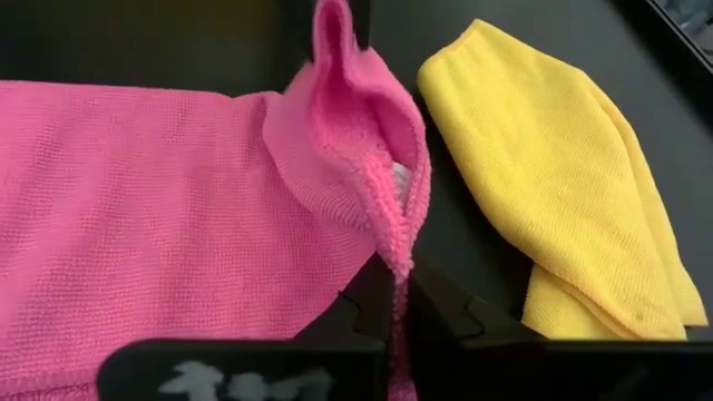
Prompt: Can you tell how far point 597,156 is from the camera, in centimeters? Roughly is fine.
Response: 24

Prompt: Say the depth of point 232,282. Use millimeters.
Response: 161

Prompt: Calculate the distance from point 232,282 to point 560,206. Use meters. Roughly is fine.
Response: 0.18

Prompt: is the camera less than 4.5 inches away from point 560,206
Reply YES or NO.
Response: NO

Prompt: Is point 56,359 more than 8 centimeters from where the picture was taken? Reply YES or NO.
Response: YES

